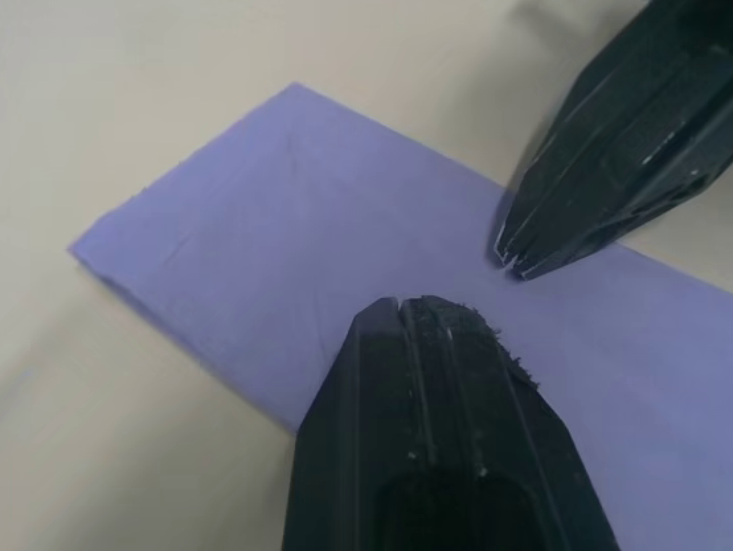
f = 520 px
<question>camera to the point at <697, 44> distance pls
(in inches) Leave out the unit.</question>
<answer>3.4</answer>
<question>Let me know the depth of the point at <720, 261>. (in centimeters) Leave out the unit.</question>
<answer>10.6</answer>
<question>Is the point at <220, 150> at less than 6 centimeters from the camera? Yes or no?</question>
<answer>no</answer>
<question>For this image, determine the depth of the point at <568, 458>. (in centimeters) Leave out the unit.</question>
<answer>6.1</answer>
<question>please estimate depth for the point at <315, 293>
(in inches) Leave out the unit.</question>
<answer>4.0</answer>
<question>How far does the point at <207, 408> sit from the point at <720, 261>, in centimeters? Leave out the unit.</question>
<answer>10.5</answer>
